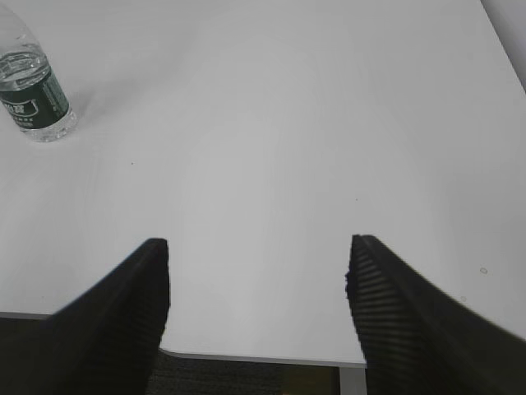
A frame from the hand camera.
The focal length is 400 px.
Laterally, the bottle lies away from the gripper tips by 21.3 centimetres to the left.
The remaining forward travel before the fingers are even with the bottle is 29.3 centimetres.
